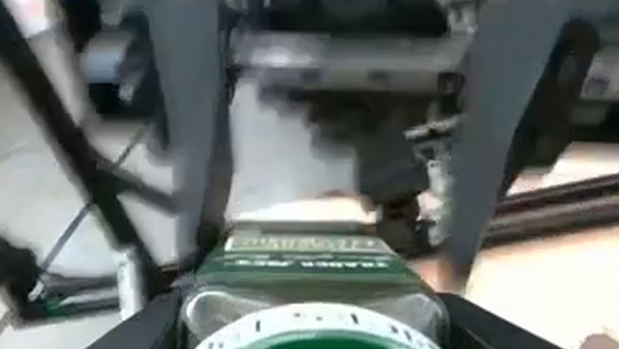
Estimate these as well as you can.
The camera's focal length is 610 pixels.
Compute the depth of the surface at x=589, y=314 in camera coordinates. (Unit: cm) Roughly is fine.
65 cm.
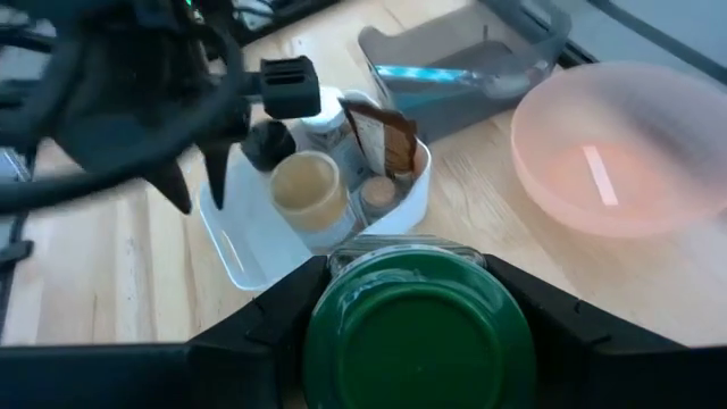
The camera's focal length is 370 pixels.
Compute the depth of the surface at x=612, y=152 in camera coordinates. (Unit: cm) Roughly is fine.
36 cm.
